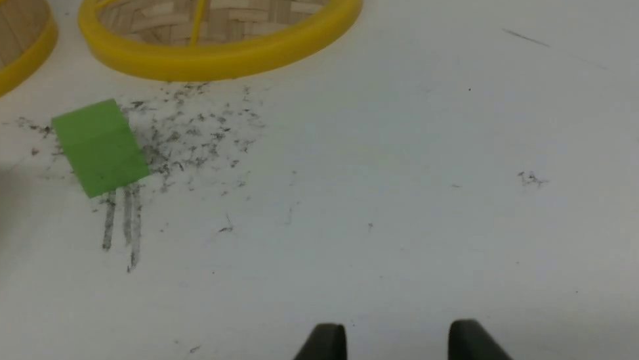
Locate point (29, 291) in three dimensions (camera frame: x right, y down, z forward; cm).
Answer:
(-13.6, 5.3, 29.1)

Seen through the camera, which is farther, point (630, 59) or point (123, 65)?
point (123, 65)

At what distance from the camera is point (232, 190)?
1.075ft

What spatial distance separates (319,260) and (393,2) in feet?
0.885

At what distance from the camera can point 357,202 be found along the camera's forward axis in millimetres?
308

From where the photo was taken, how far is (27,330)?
273mm

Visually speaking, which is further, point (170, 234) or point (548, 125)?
point (548, 125)

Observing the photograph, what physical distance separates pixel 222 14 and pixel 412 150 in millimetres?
182

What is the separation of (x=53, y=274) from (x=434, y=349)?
18.6 centimetres

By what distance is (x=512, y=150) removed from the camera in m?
0.323

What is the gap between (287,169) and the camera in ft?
1.102

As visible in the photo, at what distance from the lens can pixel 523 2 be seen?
0.447m

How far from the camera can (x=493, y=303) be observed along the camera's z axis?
24.9cm

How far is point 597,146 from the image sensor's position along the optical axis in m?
0.315

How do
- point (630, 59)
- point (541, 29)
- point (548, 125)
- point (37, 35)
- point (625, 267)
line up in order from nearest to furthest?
point (625, 267)
point (548, 125)
point (630, 59)
point (541, 29)
point (37, 35)

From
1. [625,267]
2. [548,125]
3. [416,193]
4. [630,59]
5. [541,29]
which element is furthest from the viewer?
[541,29]

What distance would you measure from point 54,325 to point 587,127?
0.291m

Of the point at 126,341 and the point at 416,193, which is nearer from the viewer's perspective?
the point at 126,341

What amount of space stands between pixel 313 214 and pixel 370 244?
0.037m

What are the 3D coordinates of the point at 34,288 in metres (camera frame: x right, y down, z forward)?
(-0.134, 0.051, 0.292)

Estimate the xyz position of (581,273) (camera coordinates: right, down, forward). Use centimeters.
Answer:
(11.6, 4.1, 25.4)

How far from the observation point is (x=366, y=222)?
29.6 cm

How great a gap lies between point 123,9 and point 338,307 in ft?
1.011
